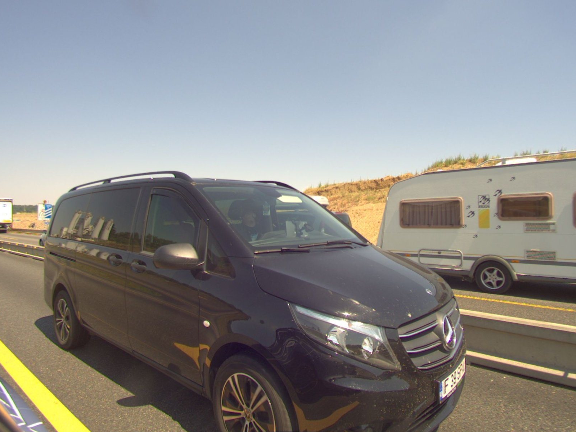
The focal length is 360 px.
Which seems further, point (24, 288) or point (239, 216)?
point (24, 288)

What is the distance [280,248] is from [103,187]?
2.32 m

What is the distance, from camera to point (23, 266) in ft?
38.9

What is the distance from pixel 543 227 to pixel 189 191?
6.09m

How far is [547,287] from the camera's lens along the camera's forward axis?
251 inches

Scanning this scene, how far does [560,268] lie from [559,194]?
1.24 metres

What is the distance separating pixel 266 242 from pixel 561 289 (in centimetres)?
554

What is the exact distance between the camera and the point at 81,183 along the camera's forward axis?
14.3ft

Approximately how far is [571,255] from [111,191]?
23.4ft

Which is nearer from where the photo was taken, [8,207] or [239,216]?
[239,216]

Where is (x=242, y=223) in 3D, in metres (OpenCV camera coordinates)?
(-0.58, 0.09, 4.53)

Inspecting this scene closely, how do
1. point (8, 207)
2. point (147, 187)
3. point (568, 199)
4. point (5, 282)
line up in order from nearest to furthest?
point (147, 187) < point (568, 199) < point (5, 282) < point (8, 207)

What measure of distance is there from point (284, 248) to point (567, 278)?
17.7 feet

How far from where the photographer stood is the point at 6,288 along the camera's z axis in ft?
26.4

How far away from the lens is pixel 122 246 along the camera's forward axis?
4.32 m

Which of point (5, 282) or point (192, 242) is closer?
point (192, 242)

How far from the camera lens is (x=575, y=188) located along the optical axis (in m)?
6.06

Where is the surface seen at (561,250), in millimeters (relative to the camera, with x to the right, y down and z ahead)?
(4722, 571, 6194)

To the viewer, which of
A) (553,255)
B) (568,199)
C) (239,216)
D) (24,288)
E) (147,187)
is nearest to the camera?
(147,187)

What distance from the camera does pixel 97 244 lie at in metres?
4.24

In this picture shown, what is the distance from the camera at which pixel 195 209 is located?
16.9 ft

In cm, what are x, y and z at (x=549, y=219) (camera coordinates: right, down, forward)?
(460, 6, 629)

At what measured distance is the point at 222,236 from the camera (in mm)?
3637
